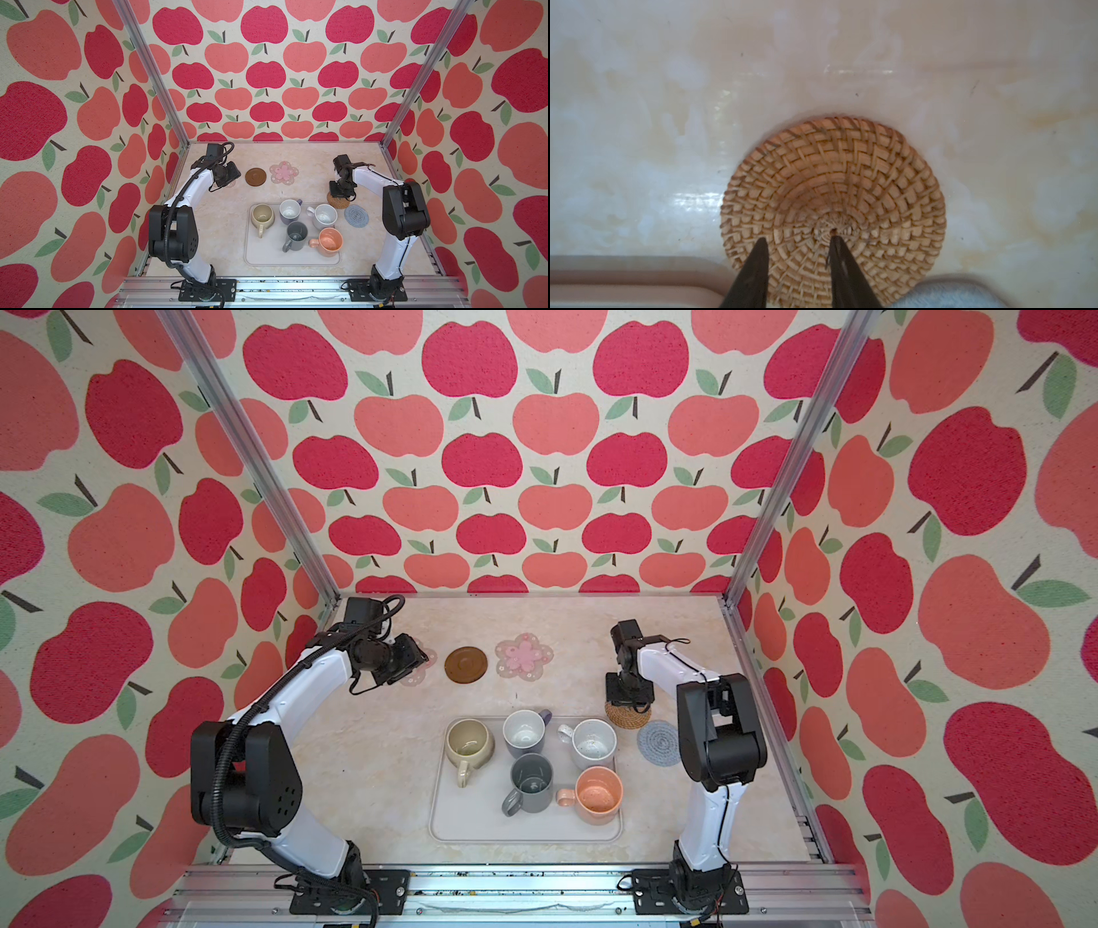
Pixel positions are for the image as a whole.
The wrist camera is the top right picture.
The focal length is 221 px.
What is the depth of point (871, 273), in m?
0.115
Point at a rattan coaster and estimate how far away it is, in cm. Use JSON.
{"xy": [835, 174], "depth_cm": 10.1}
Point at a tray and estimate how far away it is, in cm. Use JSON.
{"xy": [581, 279], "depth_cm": 12.6}
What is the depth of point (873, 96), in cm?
9.5
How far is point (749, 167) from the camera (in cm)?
10.2
